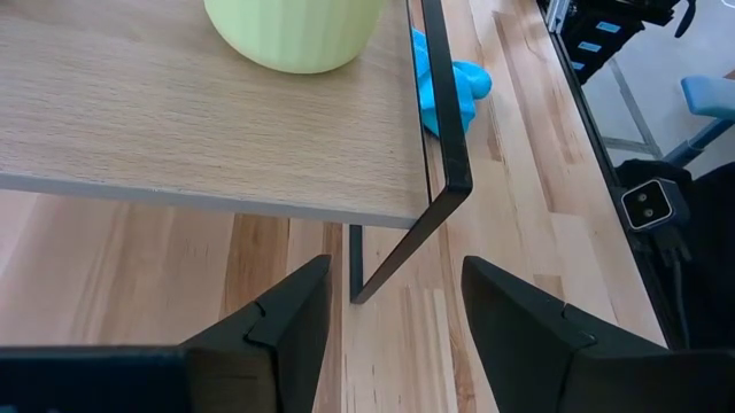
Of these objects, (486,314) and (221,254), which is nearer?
(486,314)

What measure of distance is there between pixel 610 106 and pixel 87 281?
7.767 feet

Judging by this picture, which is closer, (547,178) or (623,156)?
(547,178)

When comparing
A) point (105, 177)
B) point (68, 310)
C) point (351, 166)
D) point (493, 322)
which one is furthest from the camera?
point (68, 310)

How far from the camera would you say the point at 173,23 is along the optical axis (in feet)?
0.59

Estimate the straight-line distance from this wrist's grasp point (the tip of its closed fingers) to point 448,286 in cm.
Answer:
22.3

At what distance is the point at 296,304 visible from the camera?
0.240ft

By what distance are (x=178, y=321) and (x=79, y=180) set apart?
14.7 cm

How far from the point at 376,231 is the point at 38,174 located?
0.23 meters

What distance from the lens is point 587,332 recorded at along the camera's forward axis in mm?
63

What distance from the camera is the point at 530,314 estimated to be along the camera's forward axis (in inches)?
2.79

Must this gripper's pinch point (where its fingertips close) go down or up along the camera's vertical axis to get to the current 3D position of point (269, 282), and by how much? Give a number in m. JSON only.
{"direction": "down", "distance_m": 0.036}

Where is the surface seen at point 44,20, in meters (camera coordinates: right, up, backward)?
(-0.143, 0.083, -0.161)

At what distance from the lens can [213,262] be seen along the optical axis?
0.28 metres

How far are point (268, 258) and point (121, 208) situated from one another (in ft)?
0.37

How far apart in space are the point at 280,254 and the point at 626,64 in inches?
105.54

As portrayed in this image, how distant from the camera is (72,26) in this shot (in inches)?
6.46

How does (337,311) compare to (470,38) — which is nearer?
(337,311)

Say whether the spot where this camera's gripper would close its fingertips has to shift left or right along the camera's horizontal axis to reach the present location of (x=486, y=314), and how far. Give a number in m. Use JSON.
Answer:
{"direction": "right", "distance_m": 0.018}

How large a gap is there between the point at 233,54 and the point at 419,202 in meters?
0.12

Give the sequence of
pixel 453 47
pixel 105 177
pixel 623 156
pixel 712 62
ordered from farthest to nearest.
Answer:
1. pixel 712 62
2. pixel 623 156
3. pixel 453 47
4. pixel 105 177

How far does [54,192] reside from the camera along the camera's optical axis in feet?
0.45

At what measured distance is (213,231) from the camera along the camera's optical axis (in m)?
0.29

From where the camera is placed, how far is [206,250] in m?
0.28

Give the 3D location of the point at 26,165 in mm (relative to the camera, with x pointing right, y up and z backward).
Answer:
(-124, 16, -133)

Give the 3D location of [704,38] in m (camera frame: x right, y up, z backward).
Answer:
(2.418, 1.245, -2.668)

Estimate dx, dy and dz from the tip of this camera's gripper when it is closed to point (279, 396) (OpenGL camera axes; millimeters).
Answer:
(-25, -12, 48)
